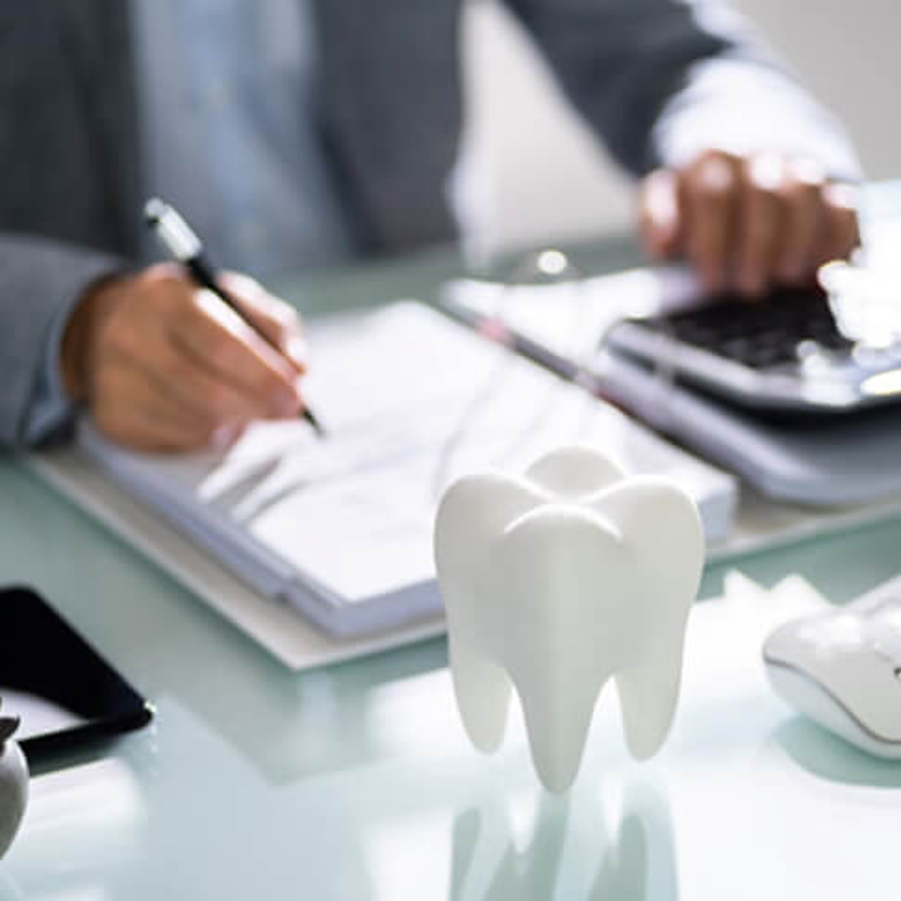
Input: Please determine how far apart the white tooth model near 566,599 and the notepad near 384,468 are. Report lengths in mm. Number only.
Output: 225
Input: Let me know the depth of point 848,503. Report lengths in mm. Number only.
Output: 923
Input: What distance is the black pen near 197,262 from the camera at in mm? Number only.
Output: 976
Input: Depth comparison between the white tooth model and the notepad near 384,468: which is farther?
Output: notepad
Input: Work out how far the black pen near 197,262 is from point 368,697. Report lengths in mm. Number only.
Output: 256
